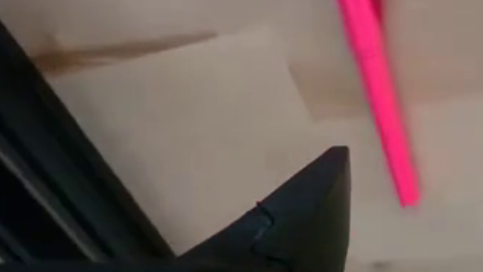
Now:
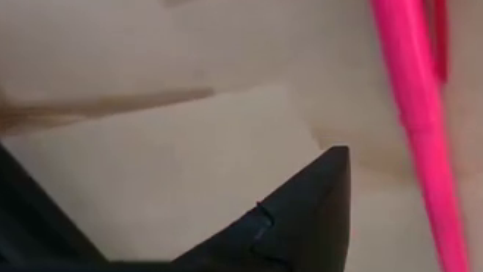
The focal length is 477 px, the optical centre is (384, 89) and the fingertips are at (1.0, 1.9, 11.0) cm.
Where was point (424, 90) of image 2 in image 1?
[369, 30]
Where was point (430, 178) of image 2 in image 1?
[377, 100]
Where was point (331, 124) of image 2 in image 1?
[303, 59]
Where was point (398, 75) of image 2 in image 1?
[349, 21]
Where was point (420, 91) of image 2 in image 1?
[367, 32]
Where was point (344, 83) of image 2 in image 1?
[311, 25]
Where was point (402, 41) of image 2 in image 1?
out of view
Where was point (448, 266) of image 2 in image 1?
[399, 182]
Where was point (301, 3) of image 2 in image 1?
out of view
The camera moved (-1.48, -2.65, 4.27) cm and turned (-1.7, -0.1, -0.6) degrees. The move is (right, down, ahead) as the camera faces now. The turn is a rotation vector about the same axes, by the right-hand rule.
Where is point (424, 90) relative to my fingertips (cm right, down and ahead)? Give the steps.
Match in image 1: (369, 30)
Lens distortion: small
Corrected for the turn = (369, 30) rotated by (1.7, 0.1, 0.6) degrees = (370, 15)
Disparity in y = 15 − 90 = -75 px
Pixels from centre = 15 − 89 = -74 px
Depth = (focal length × move down − pixels from centre × move ahead) / disparity = (477 × (-2.65) − (-74) × 4.27) / (-75) = (-1264.05 − (-315.98)) / (-75) = -948.07 / (-75) = 12.6 cm
Right of the camera = (x − centre x) × depth / focal length = (424 − 384) × 12.6 / 477 = 1.1 cm
Down from the camera = (y − centre y) × depth / focal length = (90 − 89) × 12.6 / 477 = 0.0 cm
Offset = (right, down, depth) − fingertips = (1.1, 0.0, 12.6) − (1.0, 1.9, 11.0) = (0.1, -1.9, 1.6) cm
Would closing now pinch that exact spot? no
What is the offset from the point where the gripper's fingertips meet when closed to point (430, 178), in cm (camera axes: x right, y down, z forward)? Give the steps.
Match in image 1: (377, 100)
Lens distortion: small
Corrected for the turn = (377, 100) rotated by (1.7, 0.1, 0.6) degrees = (378, 86)
Disparity in y = 86 − 178 = -92 px
Pixels from centre = 86 − 89 = -3 px
Depth = (focal length × move down − pixels from centre × move ahead) / disparity = (477 × (-2.65) − (-3) × 4.27) / (-92) = (-1264.05 − (-12.81)) / (-92) = -1251.24 / (-92) = 13.6 cm
Right of the camera = (x − centre x) × depth / focal length = (430 − 384) × 13.6 / 477 = 1.3 cm
Down from the camera = (y − centre y) × depth / focal length = (178 − 89) × 13.6 / 477 = 2.5 cm
Offset = (right, down, depth) − fingertips = (1.3, 2.5, 13.6) − (1.0, 1.9, 11.0) = (0.3, 0.6, 2.6) cm
Would closing now pinch that exact spot? no
